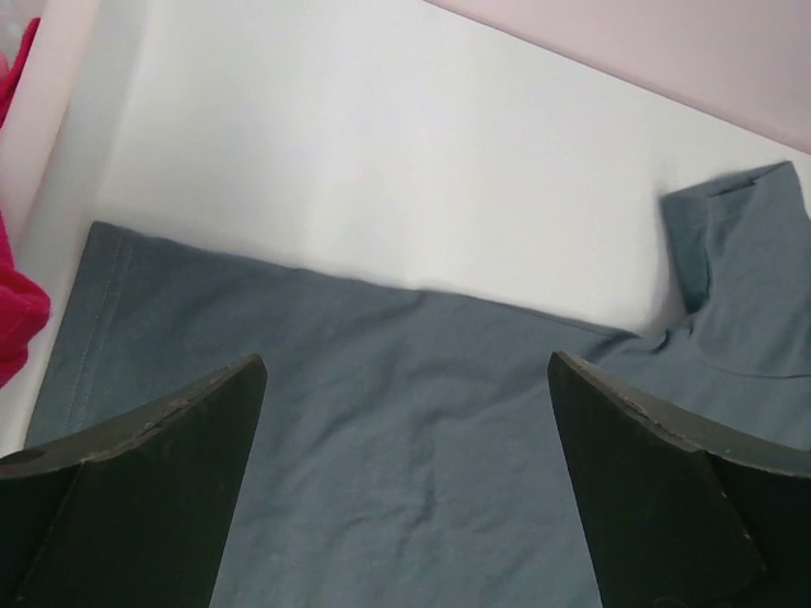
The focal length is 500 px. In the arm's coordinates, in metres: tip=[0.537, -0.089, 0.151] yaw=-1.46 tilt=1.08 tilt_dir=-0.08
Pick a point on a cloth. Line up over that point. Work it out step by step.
Cloth: at (407, 481)
Going straight down, the gripper lands at: (327, 372)
Error right in the picture ≈ 0.046 m
Error up in the picture ≈ -0.060 m
Picture right, in the arm's axes = (cos(yaw), sin(yaw)) = (cos(-1.46), sin(-1.46)) = (0.111, -0.994)
Picture up, in the arm's axes = (-sin(yaw), cos(yaw)) = (0.994, 0.111)
Move = error right × picture right + error up × picture up = 0.046 × (0.111, -0.994) + (-0.060) × (0.994, 0.111) = (-0.055, -0.052) m
Target = tip + move = (0.537, -0.089) + (-0.055, -0.052) = (0.482, -0.141) m
Distance to move = √((-0.055)² + (-0.052)²) = 0.076 m
Lined up before the move (within 0.02 m)? 0.076 ≥ 0.02, so no
